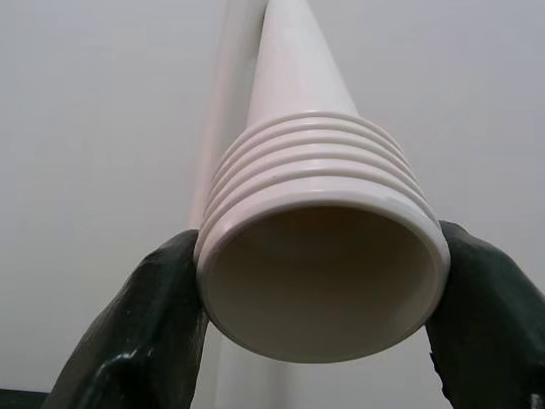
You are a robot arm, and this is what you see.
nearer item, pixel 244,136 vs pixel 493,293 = pixel 493,293
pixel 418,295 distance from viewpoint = 0.077 meters
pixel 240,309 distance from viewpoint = 0.085 meters
